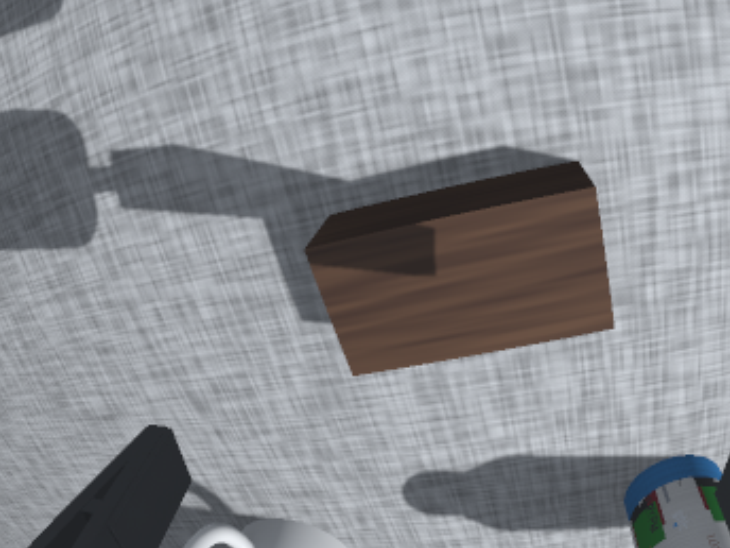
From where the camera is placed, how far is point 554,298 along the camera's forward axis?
0.540 ft

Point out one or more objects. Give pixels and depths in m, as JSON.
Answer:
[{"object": "block", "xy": [465, 270], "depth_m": 0.167}]

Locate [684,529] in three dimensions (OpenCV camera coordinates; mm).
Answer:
(127, 107, 185)

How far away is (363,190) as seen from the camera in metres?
0.196

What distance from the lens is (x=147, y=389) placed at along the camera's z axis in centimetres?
26.0

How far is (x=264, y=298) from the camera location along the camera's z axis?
22.3cm

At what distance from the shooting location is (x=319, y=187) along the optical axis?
0.652 ft

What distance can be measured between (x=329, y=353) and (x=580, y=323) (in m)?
0.105

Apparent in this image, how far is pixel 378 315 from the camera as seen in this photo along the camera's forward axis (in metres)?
0.179

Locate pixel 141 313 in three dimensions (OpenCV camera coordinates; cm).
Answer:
(-10.2, 1.7, 24.0)

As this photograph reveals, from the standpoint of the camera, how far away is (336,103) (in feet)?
0.605

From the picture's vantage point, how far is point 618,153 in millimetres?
172
